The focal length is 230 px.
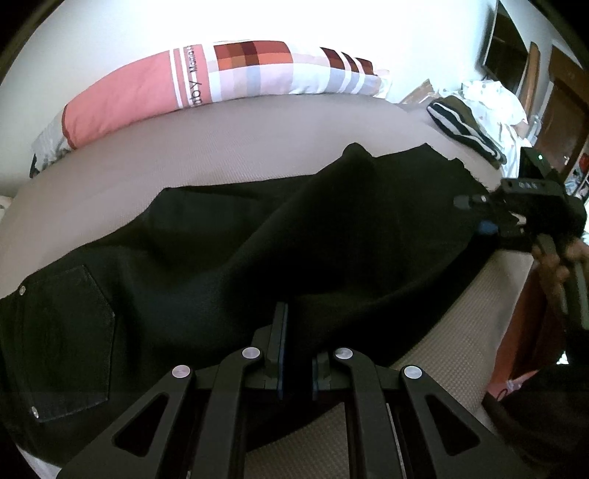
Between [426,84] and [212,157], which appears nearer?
[212,157]

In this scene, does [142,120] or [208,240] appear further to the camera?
[142,120]

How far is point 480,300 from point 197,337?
0.870 feet

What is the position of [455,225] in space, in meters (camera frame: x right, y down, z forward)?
(0.200, -0.031, 0.229)

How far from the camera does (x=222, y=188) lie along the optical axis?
220mm

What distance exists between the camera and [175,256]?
16.5cm

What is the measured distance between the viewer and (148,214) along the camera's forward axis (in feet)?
0.601

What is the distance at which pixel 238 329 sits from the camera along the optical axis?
0.434 ft

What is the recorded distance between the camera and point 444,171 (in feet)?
1.040

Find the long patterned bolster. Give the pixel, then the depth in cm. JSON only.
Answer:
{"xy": [221, 81], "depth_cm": 36.4}

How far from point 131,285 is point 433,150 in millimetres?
521

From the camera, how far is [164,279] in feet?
0.492

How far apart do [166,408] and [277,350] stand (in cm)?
4.6

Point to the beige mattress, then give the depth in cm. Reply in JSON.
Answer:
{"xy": [221, 147], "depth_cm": 29.1}

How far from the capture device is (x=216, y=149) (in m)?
0.288

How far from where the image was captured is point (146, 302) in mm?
137

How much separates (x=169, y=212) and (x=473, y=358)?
318 millimetres

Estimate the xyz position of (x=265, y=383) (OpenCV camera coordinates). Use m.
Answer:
(-0.010, 0.044, 0.064)

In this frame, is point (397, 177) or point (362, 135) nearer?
point (397, 177)
